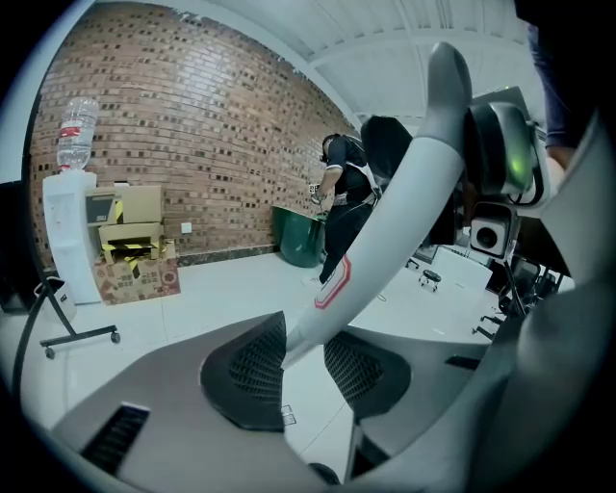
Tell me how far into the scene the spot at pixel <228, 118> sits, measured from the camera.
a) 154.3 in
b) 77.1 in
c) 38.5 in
c
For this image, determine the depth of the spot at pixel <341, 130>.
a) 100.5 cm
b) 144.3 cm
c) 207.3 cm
c
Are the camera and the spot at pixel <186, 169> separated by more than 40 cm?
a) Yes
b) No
a
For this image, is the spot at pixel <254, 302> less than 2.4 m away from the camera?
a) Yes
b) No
a
